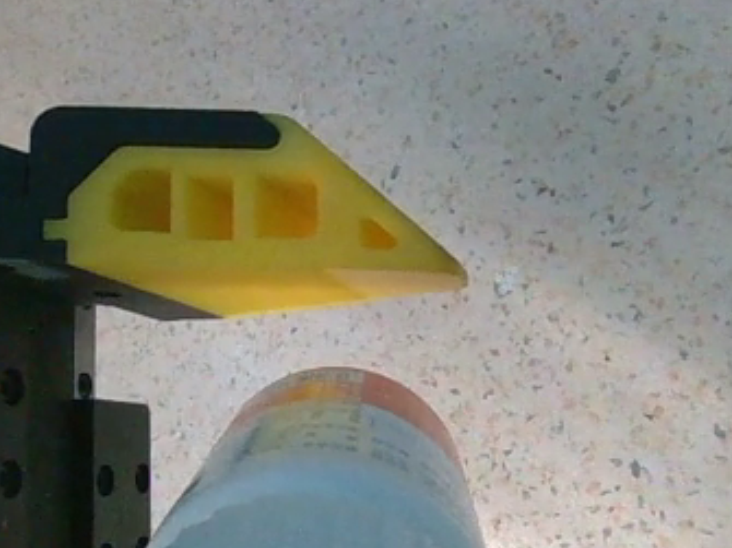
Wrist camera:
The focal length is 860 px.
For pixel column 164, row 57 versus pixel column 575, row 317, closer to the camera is pixel column 575, row 317.
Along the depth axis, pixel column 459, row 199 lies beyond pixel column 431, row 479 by 20cm.
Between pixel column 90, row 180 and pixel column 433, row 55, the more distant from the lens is pixel column 433, row 55.
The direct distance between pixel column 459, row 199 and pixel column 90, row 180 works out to 19cm.
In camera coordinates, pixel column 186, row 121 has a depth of 14cm.
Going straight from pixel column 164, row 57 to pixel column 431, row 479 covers 37cm.
